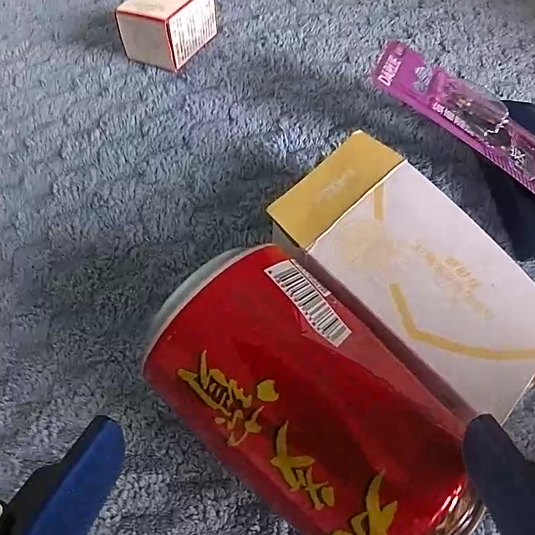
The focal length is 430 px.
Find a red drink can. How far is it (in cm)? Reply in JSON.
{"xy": [287, 387], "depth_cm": 10.1}
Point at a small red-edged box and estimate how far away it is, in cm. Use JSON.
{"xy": [164, 22], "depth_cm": 16.3}
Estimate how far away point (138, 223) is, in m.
0.176
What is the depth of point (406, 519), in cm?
9.5
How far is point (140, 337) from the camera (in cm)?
16.2
